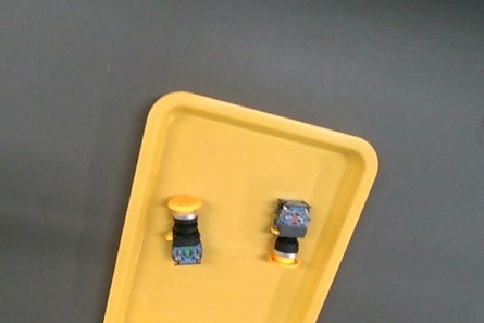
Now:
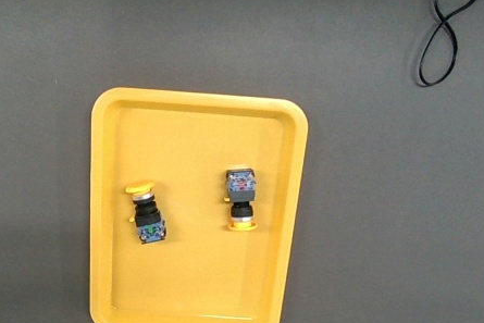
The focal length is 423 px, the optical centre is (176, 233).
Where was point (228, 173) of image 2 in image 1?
[282, 204]
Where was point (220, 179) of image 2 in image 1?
[268, 207]
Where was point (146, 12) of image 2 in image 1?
[228, 9]
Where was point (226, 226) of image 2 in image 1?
[265, 257]
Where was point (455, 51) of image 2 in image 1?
out of view
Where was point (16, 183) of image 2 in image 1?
[41, 175]
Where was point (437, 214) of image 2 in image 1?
[473, 275]
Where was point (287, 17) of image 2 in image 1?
[379, 48]
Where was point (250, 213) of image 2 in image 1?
[296, 250]
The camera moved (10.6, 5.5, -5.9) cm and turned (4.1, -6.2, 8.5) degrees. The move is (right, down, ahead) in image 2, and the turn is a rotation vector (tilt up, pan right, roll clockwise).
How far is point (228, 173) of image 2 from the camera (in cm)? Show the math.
In image 1: (282, 204)
Lens distortion: small
With the camera's turn undone = (282, 204) rotated by (-4.1, 6.2, -8.5) degrees = (328, 215)
Parallax in x = 328 − 228 = 100 px
Pixels from centre = 328 − 176 = 152 px
Depth = (focal length × move right − pixels from centre × move ahead) ÷ parallax = (423 × 10.6 − 152 × (-5.9)) ÷ 100 = (4483.8 − (-896.8)) ÷ 100 = 5380.6 ÷ 100 = 53.8 cm
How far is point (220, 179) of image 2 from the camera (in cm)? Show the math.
In image 1: (268, 207)
Lens distortion: small
With the camera's turn undone = (268, 207) rotated by (-4.1, 6.2, -8.5) degrees = (314, 220)
Parallax in x = 314 − 220 = 94 px
Pixels from centre = 314 − 176 = 138 px
Depth = (focal length × move right − pixels from centre × move ahead) ÷ parallax = (423 × 10.6 − 138 × (-5.9)) ÷ 94 = (4483.8 − (-814.2)) ÷ 94 = 5298 ÷ 94 = 56.4 cm
